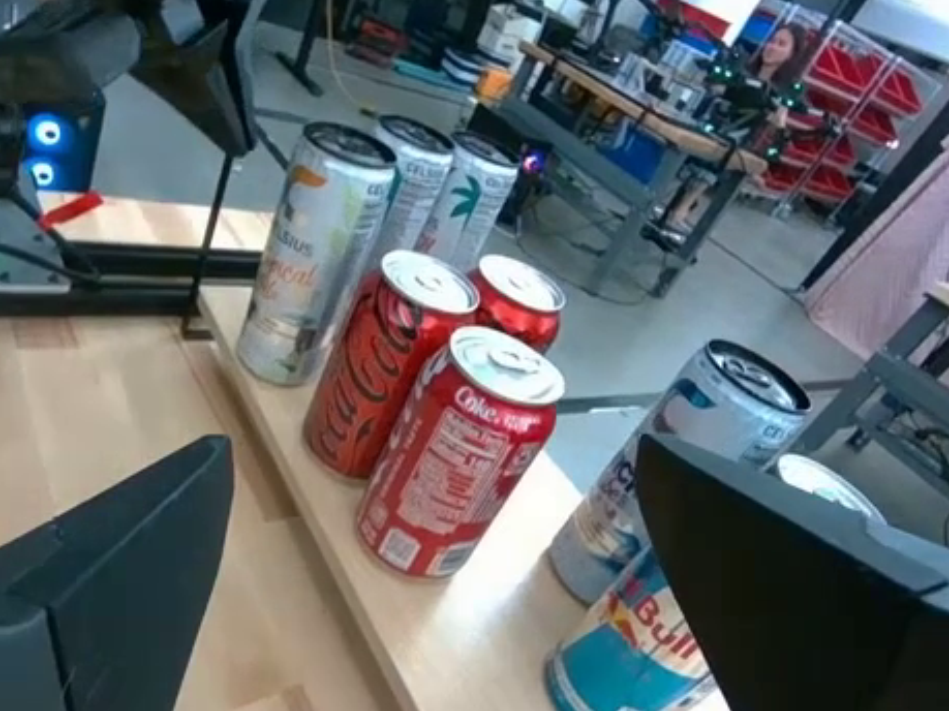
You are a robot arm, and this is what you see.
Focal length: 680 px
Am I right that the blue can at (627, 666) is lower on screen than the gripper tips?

yep

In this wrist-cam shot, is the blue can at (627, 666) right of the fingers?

yep

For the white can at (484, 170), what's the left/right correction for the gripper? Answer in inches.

2.2 right

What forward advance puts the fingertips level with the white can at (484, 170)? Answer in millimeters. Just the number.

378

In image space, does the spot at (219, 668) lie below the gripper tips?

yep

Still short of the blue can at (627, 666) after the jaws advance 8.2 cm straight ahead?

yep

